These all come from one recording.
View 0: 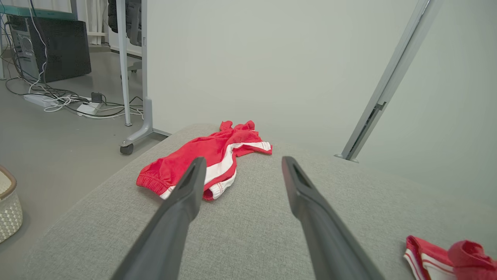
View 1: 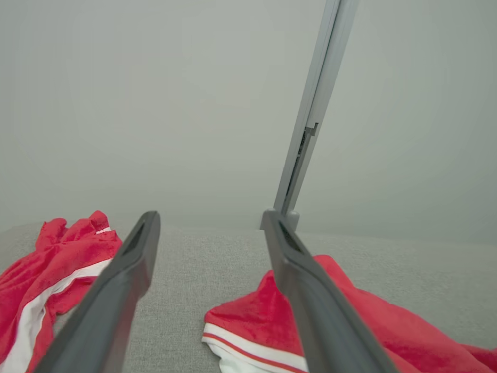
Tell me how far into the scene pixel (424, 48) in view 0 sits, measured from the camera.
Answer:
It's roughly 60.4 cm from the lens.
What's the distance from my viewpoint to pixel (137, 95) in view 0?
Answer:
158.7 cm, roughly.
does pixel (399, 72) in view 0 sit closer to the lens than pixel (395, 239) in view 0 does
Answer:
no
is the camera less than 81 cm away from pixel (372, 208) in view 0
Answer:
yes
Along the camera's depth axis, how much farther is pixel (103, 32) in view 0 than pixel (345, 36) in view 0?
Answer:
Roughly 243.8 cm farther from the camera.
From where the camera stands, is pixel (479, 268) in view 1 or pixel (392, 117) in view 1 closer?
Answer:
Pixel (479, 268) in view 1.
